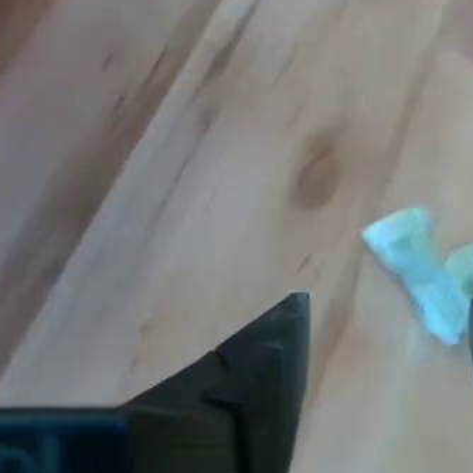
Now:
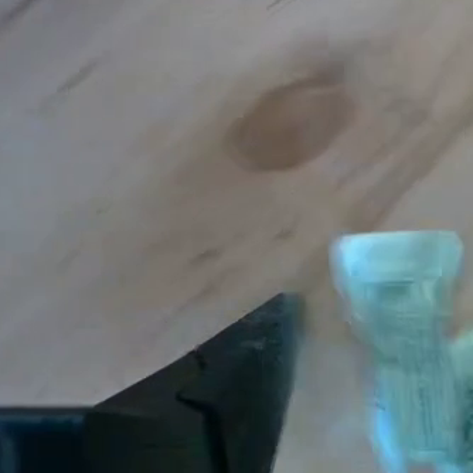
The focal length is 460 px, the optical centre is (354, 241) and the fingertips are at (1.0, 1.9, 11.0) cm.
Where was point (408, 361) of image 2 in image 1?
[431, 282]
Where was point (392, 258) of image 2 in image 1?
[395, 229]
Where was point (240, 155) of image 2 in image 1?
[299, 204]
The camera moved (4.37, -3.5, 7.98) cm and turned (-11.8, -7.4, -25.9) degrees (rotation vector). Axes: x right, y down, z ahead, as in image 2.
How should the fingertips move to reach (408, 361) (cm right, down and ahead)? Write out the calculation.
Same point in image 1: (431, 282)
Lens distortion: small
Corrected for the turn = (431, 282) rotated by (11.8, 7.4, 25.9) degrees = (486, 234)
Parallax in y = 234 - 361 = -127 px
Pixels from centre = 234 - 241 = -7 px
Depth = (focal length * move down - pixels from centre * move ahead) / parallax = (460 * (-3.5) - (-7) * 7.98) / (-127) = (-1610 - (-55.86)) / (-127) = -1554.14 / (-127) = 12.2 cm
Right of the camera = (x - centre x) * depth / focal length = (408 - 354) * 12.2 / 460 = 1.4 cm
Down from the camera = (y - centre y) * depth / focal length = (361 - 241) * 12.2 / 460 = 3.2 cm
From the fingertips = (right, down, depth) - fingertips = (1.4, 3.2, 12.2) - (1.0, 1.9, 11.0) = (0.4, 1.3, 1.2) cm
Is that point where the fingertips would close? maybe
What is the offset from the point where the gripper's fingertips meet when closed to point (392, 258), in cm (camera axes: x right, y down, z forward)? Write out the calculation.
Same point in image 1: (395, 229)
Lens distortion: small
Corrected for the turn = (395, 229) rotated by (11.8, 7.4, 25.9) degrees = (479, 168)
Parallax in y = 168 - 258 = -90 px
Pixels from centre = 168 - 241 = -73 px
Depth = (focal length * move down - pixels from centre * move ahead) / parallax = (460 * (-3.5) - (-73) * 7.98) / (-90) = (-1610 - (-582.54)) / (-90) = -1027.46 / (-90) = 11.4 cm
Right of the camera = (x - centre x) * depth / focal length = (392 - 354) * 11.4 / 460 = 0.9 cm
Down from the camera = (y - centre y) * depth / focal length = (258 - 241) * 11.4 / 460 = 0.4 cm
From the fingertips = (right, down, depth) - fingertips = (0.9, 0.4, 11.4) - (1.0, 1.9, 11.0) = (-0.1, -1.5, 0.4) cm
Is that point where the fingertips would close? maybe
